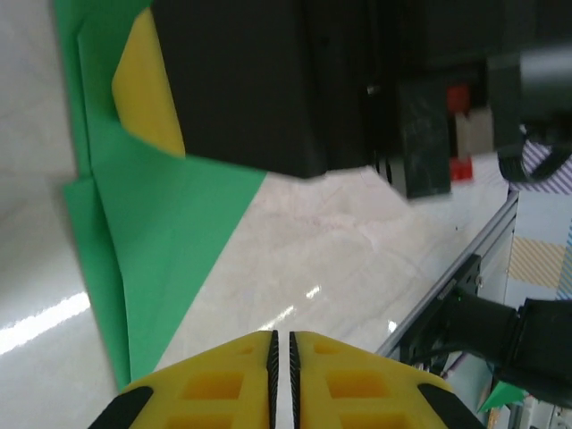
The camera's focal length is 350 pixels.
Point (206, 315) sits 0.16 m from the camera.
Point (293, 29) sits 0.08 m from the camera.
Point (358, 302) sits 0.26 m from the camera.
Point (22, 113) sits 0.10 m from the camera.
